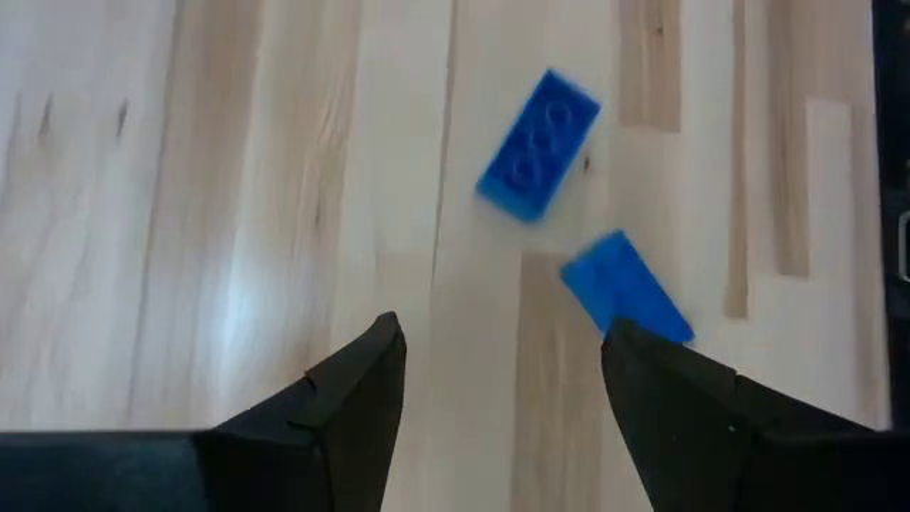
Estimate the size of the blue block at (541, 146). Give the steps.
Actual size ≈ 6.8 cm
Edges: (504, 208), (578, 88)
Size in pixels = √((578 - 504)² + (208 - 88)²) = 141 px
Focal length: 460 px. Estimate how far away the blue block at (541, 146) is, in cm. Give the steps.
Distance = focal length · actual size / size in pixels = 460 · 6.8 / 141 = 22.2 cm
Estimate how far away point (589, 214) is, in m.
0.24
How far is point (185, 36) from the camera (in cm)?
20.1
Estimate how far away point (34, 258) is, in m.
0.18
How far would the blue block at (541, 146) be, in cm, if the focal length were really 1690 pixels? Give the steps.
Distance = focal length · actual size / size in pixels = 1690 · 6.8 / 141 = 81.5 cm
